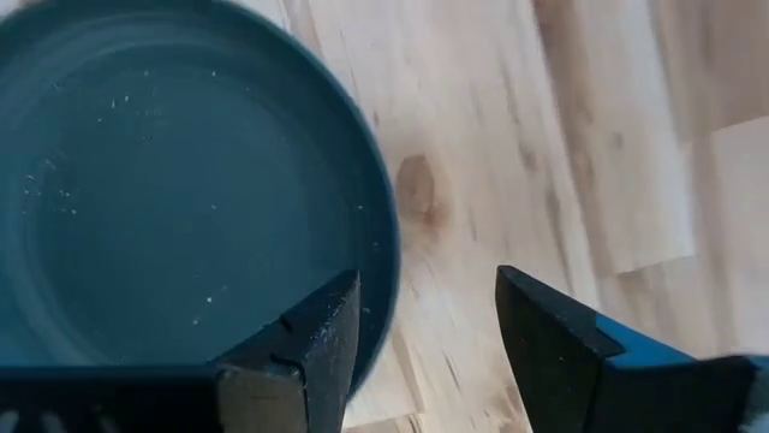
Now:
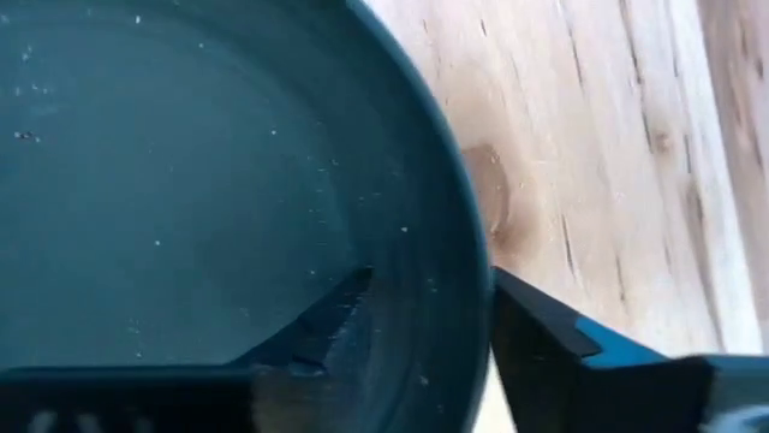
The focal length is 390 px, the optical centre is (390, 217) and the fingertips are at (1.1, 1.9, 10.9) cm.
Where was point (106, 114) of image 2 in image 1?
[189, 126]
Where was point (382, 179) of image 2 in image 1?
[349, 175]
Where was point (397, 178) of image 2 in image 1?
[356, 174]
